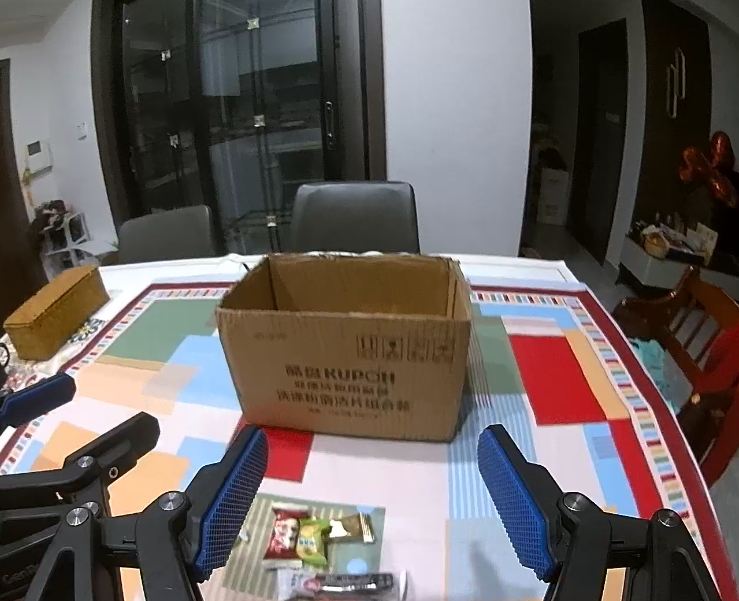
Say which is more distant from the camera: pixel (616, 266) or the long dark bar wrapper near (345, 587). pixel (616, 266)
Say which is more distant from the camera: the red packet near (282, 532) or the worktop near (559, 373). worktop
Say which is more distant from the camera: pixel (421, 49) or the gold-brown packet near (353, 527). pixel (421, 49)
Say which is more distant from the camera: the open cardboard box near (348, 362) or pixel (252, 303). pixel (252, 303)
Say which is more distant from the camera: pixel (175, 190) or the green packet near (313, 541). pixel (175, 190)
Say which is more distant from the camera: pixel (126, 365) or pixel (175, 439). pixel (126, 365)
